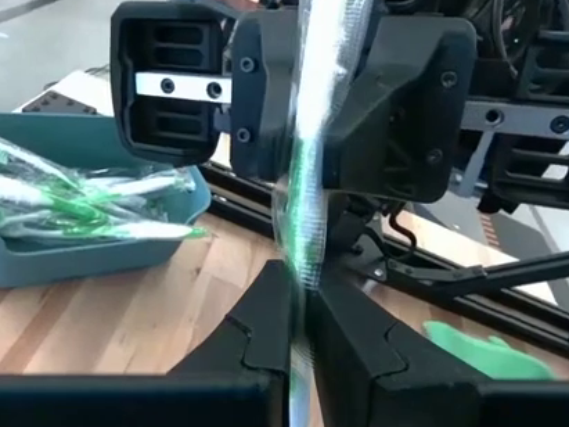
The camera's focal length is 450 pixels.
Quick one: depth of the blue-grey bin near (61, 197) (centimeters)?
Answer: The camera is 35.2 centimeters from the blue-grey bin near (61, 197).
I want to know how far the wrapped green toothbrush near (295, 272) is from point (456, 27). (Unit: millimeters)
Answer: Around 95 millimeters, point to point.
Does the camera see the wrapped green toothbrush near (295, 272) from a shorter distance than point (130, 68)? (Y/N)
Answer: Y
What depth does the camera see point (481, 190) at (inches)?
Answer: About 6.9 inches.
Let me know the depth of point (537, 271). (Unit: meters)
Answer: The camera is 0.505 meters from point (537, 271).
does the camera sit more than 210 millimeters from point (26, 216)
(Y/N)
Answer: Y
